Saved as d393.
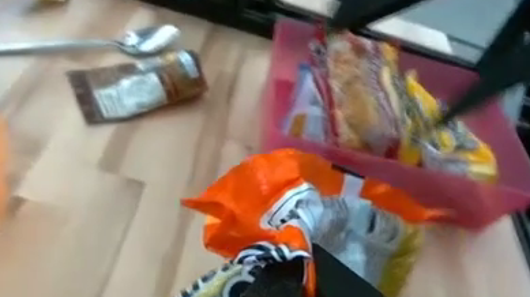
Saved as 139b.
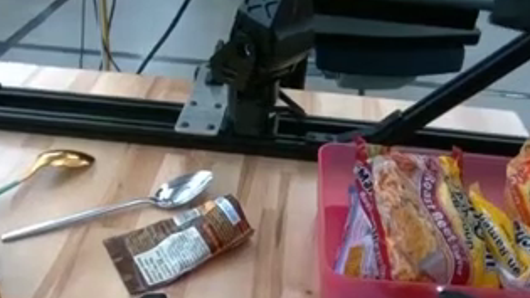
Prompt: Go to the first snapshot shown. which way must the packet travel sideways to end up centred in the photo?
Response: right

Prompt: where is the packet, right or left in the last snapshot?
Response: left

